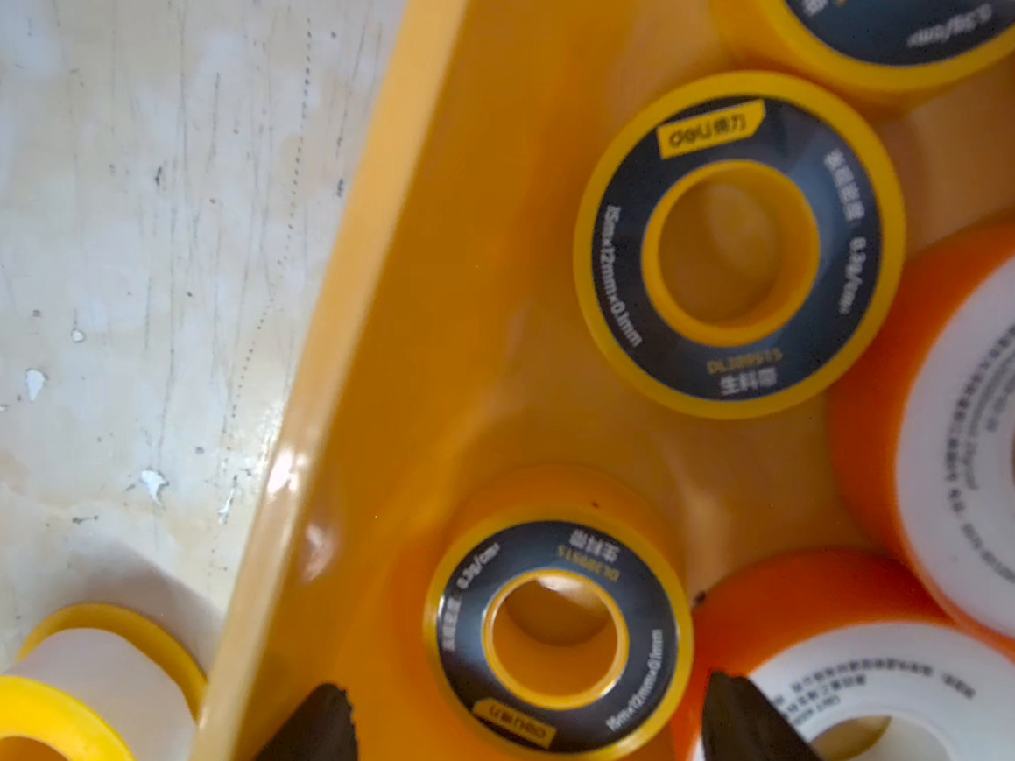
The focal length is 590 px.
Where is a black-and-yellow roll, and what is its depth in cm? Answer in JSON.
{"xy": [559, 610], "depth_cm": 13.6}
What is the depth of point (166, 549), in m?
0.15
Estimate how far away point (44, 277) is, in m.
0.14
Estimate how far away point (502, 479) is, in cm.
12.8
